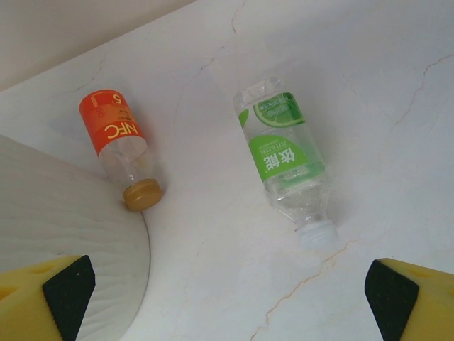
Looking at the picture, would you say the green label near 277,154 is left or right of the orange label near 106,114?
right

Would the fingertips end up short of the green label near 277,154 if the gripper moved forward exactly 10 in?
no

